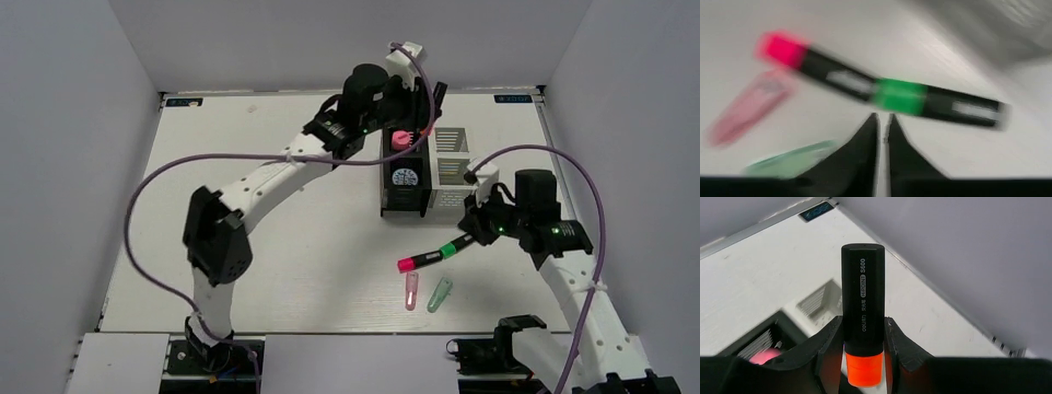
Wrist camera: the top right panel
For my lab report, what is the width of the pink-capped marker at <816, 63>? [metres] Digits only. 0.025
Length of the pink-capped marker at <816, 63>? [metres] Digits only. 0.111
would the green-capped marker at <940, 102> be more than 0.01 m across yes
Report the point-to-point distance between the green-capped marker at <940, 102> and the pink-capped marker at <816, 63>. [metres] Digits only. 0.107
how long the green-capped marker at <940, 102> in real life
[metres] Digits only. 0.105
